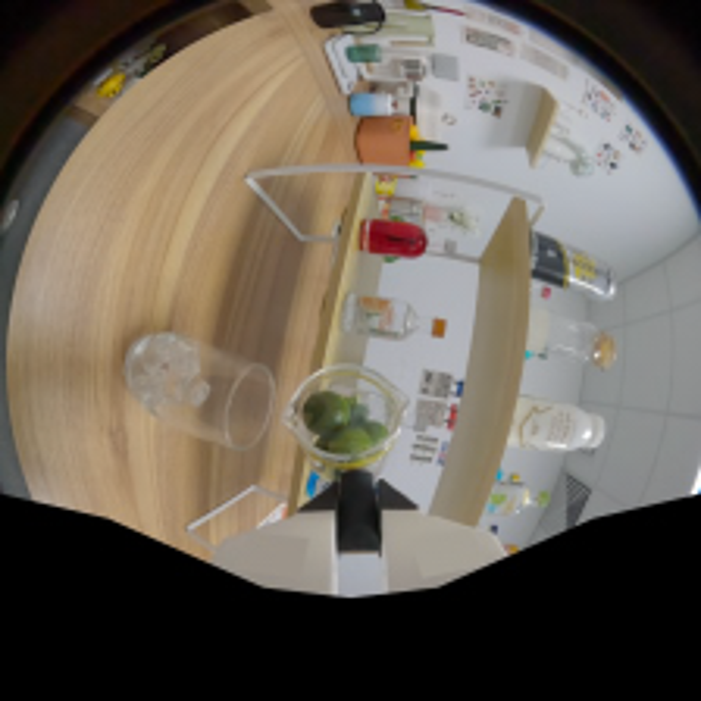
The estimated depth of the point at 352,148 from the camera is 0.58 meters.
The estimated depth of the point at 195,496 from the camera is 0.29 meters.
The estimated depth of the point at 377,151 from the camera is 0.60 meters.
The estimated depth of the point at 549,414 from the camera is 0.20 meters.
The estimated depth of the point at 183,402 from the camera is 0.15 meters.
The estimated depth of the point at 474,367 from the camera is 0.35 meters.
